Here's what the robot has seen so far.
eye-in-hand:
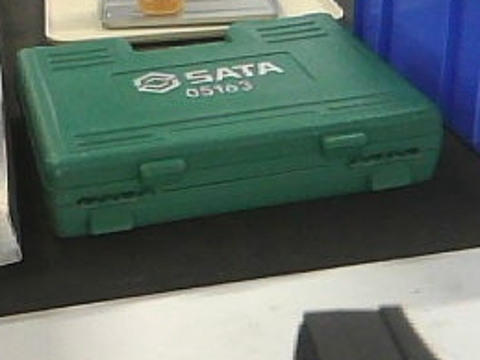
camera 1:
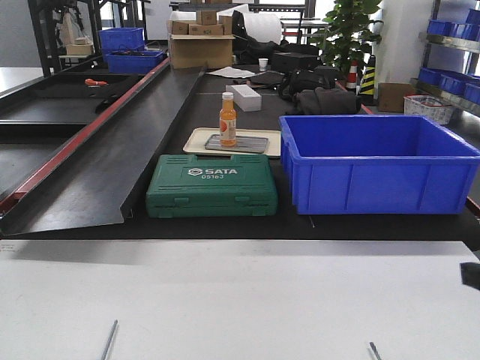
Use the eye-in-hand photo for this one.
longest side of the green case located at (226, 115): 330 millimetres.
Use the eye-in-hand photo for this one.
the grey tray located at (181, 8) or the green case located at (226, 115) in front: The green case.
